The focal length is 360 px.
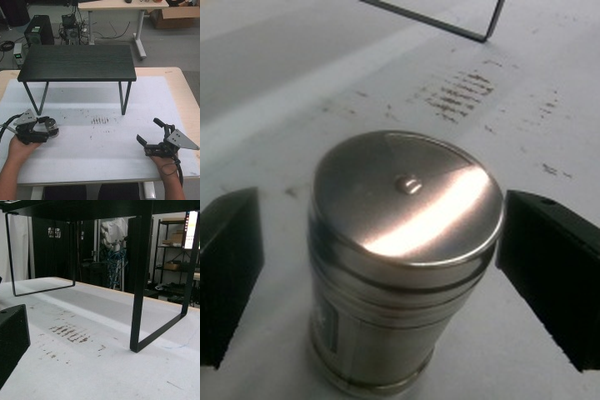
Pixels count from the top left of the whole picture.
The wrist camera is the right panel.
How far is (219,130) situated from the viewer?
0.198 metres

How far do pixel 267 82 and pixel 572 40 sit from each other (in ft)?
0.949

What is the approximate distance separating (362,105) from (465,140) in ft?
0.229

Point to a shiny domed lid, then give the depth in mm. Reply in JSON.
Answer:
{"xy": [404, 257], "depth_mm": 64}

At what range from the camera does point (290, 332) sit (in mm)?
128

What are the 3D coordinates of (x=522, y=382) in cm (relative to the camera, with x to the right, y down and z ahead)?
(4.2, 6.4, 13.4)

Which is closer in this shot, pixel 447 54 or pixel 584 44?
pixel 447 54

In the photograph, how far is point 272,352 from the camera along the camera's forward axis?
0.400 ft

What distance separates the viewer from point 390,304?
2.80 inches

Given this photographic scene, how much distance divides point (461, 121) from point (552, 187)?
0.227ft

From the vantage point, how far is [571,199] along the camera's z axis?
20.6 centimetres

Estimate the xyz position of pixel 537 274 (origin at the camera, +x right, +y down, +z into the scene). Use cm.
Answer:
(3.1, 1.7, 9.0)

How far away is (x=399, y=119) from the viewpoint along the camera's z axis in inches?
9.17

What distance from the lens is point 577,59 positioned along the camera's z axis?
1.104 feet

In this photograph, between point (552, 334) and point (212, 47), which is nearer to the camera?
point (552, 334)

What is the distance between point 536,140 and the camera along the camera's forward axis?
239 mm

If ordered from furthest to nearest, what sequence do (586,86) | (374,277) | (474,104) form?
1. (586,86)
2. (474,104)
3. (374,277)

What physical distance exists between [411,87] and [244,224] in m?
0.202
